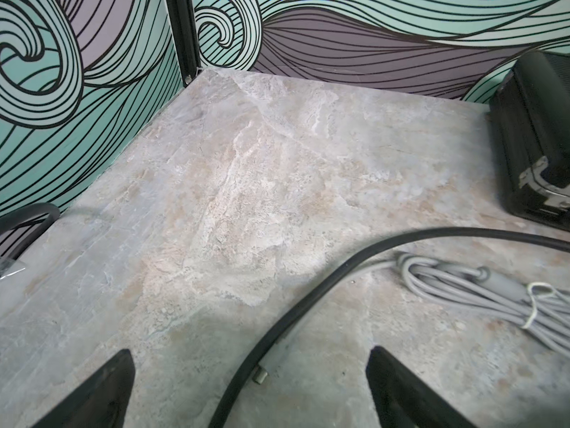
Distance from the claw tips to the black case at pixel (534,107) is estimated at 318 mm.
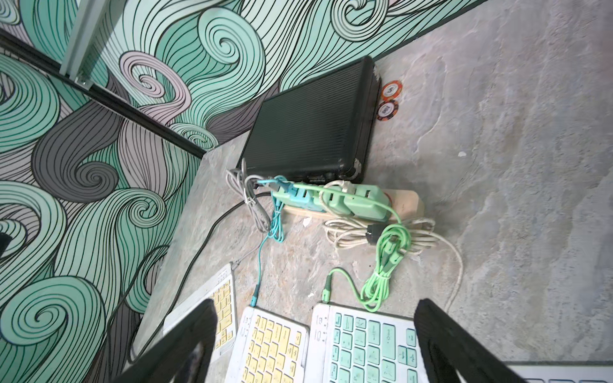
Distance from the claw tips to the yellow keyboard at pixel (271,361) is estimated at 282 mm.
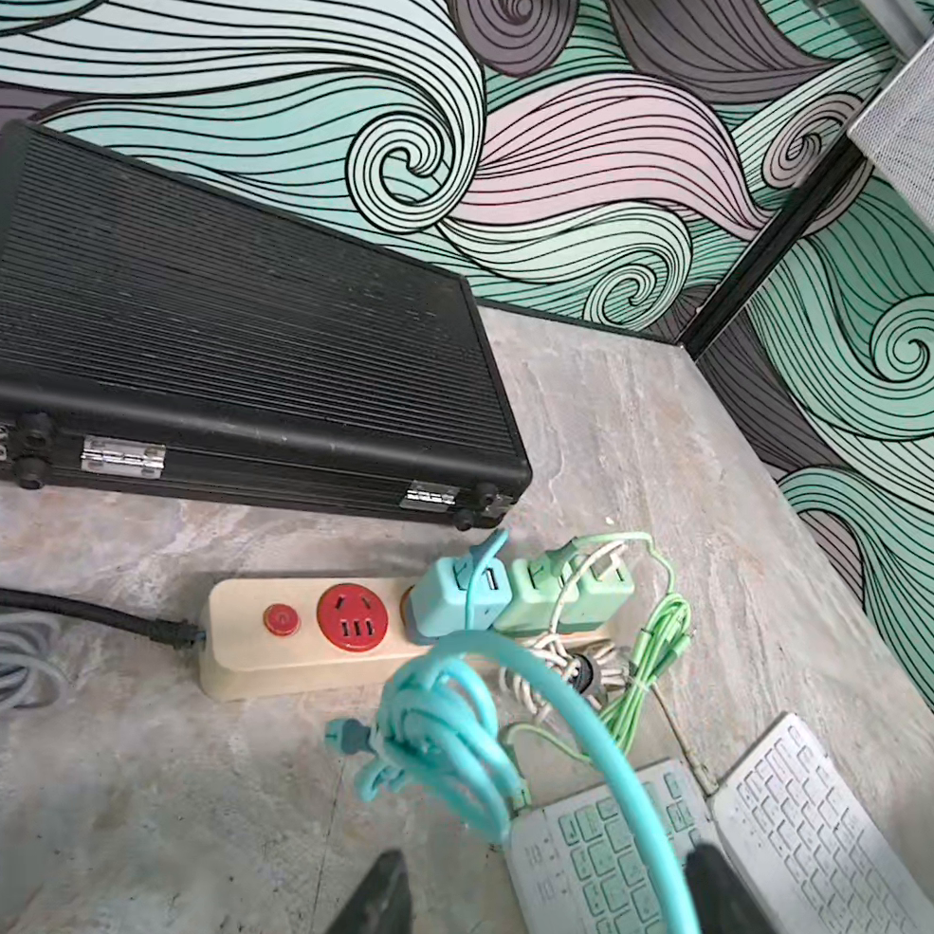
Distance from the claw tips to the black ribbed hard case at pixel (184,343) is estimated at 324 mm.
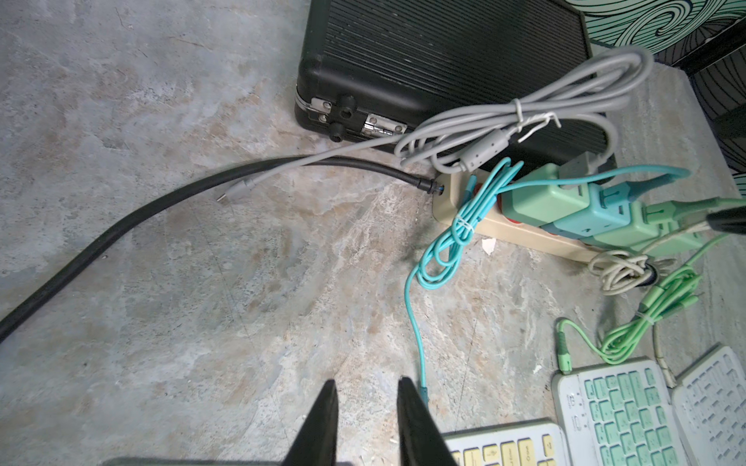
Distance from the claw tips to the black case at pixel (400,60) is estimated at 201 mm.
